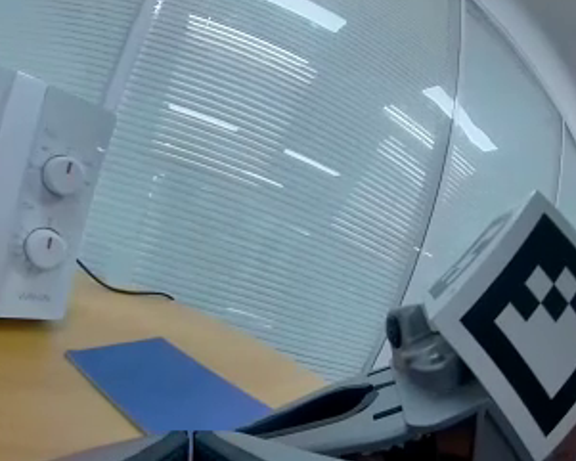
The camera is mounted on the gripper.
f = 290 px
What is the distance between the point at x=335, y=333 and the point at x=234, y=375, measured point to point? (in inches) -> 26.8 inches
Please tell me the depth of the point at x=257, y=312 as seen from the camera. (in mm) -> 832 millimetres
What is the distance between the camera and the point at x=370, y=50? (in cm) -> 97.9 centimetres
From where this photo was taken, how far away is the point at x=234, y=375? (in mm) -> 330 millimetres
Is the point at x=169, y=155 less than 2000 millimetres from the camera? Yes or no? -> yes
